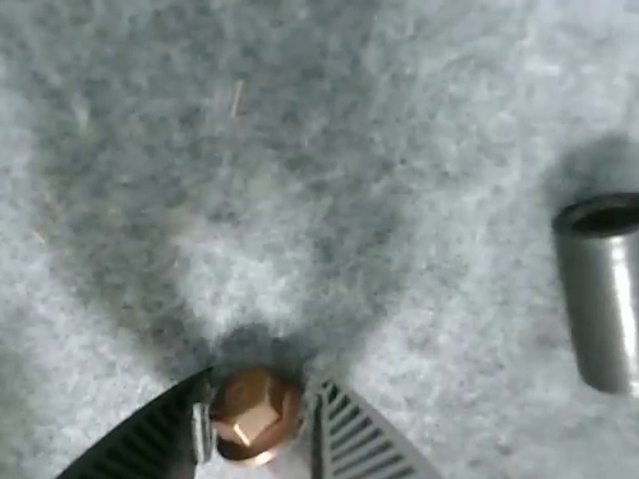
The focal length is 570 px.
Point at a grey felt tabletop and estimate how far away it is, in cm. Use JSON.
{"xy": [65, 179], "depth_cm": 10.0}
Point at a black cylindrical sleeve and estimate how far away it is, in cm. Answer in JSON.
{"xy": [608, 307], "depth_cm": 10.7}
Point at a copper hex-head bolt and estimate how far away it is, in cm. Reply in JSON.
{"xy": [247, 422], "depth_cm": 11.2}
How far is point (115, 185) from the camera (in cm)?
10.0
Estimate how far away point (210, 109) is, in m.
0.10
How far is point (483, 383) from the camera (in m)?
0.12
